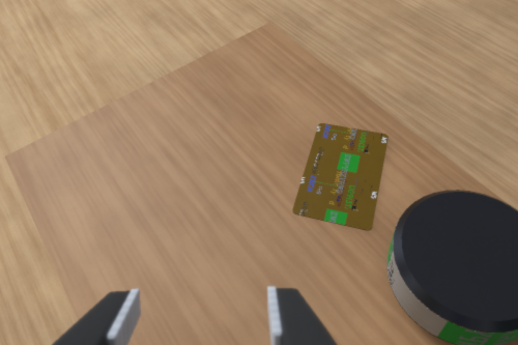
What is the forward (approach-axis) distance from the jaw tips to the can at (470, 268)? [mm] Answer: Around 138 mm.
How far laterally do the gripper fingers have to travel to be aligned with the card? [mm] Answer: Right: 79 mm.
What is the separation between the fingertips and point (42, 184)? [mm] Answer: Around 293 mm.
How much farther forward along the approach axis is the card than the fingertips? [mm] Answer: Around 230 mm.
how far forward along the gripper's pointing direction is point (5, 137) relative to the finger tips
[mm] Answer: Around 295 mm.
